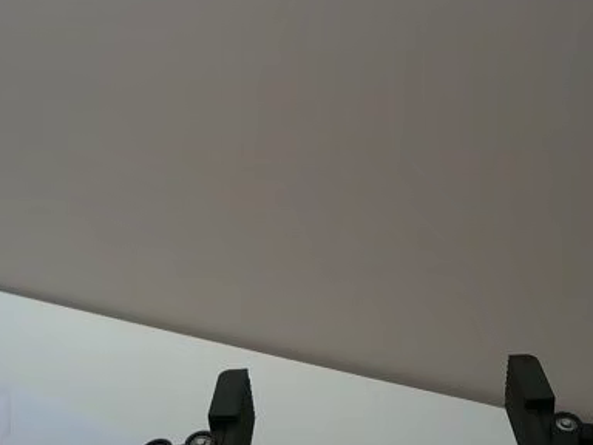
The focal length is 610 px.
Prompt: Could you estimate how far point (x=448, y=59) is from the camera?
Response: Roughly 37.5 centimetres

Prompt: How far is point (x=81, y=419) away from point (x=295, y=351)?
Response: Roughly 17.5 centimetres

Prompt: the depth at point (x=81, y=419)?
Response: Roughly 46.7 centimetres

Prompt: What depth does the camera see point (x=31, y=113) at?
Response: Roughly 55.4 centimetres

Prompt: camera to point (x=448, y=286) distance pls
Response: Roughly 44.2 centimetres

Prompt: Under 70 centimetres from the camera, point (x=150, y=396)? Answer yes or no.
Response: Yes

